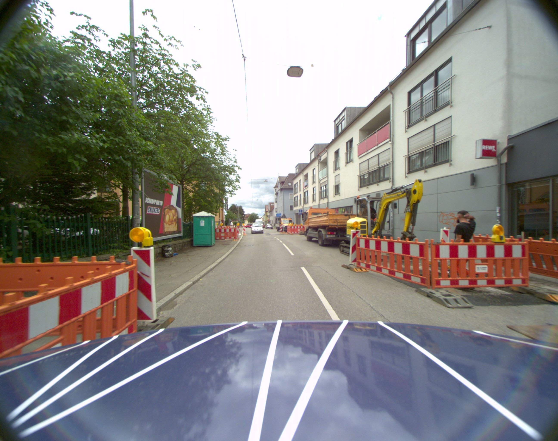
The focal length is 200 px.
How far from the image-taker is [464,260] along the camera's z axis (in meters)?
3.94

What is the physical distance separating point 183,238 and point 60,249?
6.47 metres

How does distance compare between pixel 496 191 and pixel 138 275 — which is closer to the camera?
pixel 138 275

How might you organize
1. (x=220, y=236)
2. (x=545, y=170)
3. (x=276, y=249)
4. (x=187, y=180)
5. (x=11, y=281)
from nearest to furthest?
(x=11, y=281), (x=545, y=170), (x=276, y=249), (x=187, y=180), (x=220, y=236)

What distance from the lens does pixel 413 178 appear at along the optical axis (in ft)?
37.9

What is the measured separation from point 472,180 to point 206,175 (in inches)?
499

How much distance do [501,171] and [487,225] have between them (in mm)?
2119

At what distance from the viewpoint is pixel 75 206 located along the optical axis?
5044 mm

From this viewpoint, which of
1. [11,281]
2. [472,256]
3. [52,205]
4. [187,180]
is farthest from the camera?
[187,180]

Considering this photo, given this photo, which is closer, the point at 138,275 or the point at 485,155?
the point at 138,275

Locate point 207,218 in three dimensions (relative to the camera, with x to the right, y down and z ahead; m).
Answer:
(-4.46, -0.24, 12.06)

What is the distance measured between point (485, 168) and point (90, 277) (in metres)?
12.4

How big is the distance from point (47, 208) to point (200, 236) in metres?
7.63

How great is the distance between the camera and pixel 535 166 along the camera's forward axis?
635 cm

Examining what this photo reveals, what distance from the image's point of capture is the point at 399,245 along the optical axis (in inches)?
234

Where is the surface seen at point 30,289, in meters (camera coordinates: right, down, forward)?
(-2.98, 0.80, 2.34)

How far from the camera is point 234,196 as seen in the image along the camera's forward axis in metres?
13.0

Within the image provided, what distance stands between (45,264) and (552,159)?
13355 mm

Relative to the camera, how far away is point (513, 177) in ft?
23.1

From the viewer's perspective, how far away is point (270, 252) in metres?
10.4

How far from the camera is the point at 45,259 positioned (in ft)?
15.1

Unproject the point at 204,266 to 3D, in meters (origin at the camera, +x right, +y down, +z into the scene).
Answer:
(-2.81, 1.64, 7.26)

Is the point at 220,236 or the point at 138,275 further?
the point at 220,236
